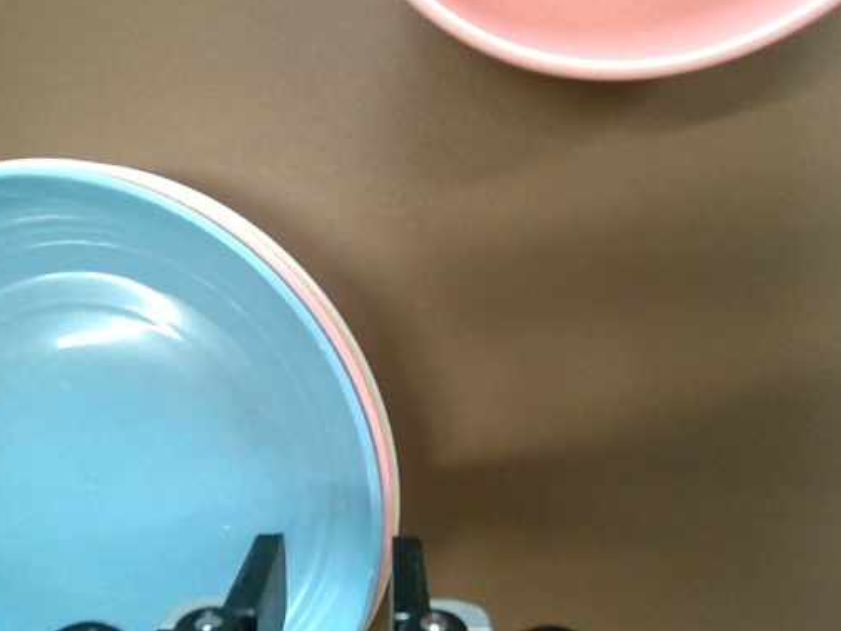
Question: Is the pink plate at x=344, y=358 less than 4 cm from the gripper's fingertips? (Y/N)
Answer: N

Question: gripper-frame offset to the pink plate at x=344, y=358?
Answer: It's 0.001 m right, 0.054 m up and 0.014 m forward.

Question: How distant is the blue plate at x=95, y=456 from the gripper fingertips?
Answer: The blue plate at x=95, y=456 is 0.097 m away.

